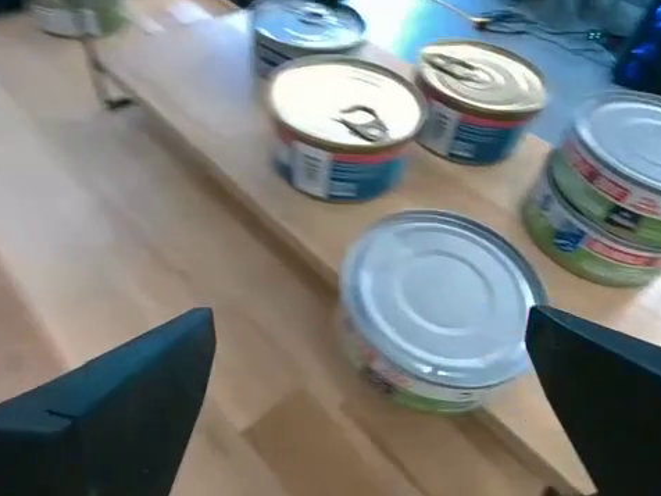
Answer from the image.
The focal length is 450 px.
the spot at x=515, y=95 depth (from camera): 26.7 cm.
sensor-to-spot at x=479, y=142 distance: 27.3 cm.
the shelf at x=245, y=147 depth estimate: 27.8 cm.
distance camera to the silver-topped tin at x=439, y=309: 17.8 cm.
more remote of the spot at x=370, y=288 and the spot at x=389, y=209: The spot at x=389, y=209.
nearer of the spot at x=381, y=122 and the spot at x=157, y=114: The spot at x=381, y=122.
